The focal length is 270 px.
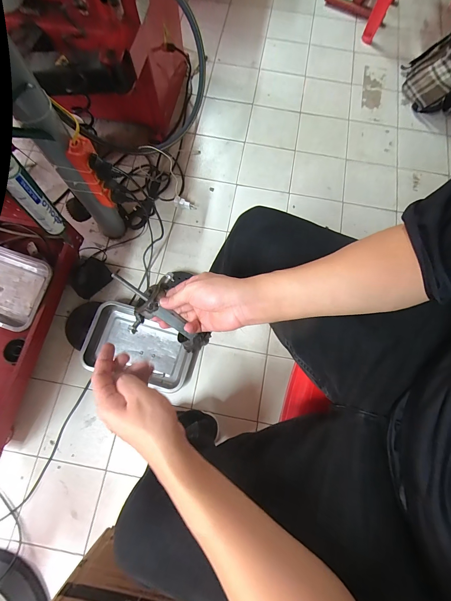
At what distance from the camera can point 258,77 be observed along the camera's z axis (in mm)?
1229

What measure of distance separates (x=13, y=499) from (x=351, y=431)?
3.101ft

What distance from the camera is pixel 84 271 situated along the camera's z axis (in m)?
0.88

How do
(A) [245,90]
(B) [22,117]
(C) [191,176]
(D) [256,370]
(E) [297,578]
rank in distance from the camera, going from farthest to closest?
(A) [245,90]
(C) [191,176]
(D) [256,370]
(B) [22,117]
(E) [297,578]

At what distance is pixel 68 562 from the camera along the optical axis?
706 mm

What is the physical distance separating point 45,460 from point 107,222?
73.4cm

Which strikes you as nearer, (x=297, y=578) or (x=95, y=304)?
(x=297, y=578)

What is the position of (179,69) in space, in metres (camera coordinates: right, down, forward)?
(-0.188, -0.945, 1.111)

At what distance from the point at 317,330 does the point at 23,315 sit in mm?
868

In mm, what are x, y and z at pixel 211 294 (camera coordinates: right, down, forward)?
(-15, -6, 306)

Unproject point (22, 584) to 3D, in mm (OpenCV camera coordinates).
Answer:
(-524, 733, 700)

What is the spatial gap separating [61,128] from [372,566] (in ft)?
2.80

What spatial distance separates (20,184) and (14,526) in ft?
2.89

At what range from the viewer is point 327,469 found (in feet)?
0.98

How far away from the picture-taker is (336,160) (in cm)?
108.3

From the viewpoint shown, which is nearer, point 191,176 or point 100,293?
point 100,293

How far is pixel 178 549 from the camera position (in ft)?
1.01

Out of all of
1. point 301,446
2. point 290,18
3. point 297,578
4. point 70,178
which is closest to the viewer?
point 297,578

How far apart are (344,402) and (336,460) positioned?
0.07 meters

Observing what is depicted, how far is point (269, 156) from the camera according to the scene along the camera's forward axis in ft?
3.58

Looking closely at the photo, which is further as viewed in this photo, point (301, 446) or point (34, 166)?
point (34, 166)

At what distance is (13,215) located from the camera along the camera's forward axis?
0.84m

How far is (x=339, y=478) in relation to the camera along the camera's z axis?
29.2 centimetres
